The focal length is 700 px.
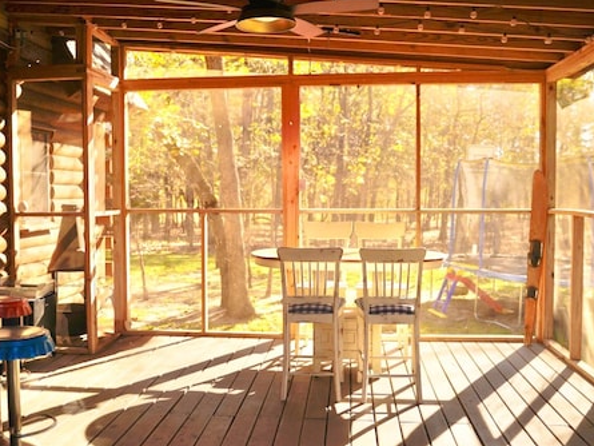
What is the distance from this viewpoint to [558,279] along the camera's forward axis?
650cm

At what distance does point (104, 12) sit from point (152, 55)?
1265 mm

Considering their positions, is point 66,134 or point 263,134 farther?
point 263,134

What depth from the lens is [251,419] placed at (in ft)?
14.6

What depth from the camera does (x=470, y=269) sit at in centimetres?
806

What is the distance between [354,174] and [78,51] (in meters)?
3.55

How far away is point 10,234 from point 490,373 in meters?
4.22

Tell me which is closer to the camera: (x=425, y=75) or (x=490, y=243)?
(x=425, y=75)

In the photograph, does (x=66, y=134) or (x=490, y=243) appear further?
(x=490, y=243)

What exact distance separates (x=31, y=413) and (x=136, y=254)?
11.5ft

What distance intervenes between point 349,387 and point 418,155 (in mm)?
2422

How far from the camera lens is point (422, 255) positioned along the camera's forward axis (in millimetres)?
4779

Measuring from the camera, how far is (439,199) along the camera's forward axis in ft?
24.9

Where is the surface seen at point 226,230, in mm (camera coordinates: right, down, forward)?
(-861, 89, 8455)

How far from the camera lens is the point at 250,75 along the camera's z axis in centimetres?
658

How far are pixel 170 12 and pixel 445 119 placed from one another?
10.9 feet

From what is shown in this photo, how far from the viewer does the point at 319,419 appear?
4460mm

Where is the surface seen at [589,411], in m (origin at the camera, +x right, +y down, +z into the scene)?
(1.90, 1.23, 4.66)

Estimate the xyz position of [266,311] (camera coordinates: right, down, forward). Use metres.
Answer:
(-0.38, 1.09, 8.54)

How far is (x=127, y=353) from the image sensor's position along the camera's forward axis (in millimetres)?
6160

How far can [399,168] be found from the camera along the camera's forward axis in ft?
25.9
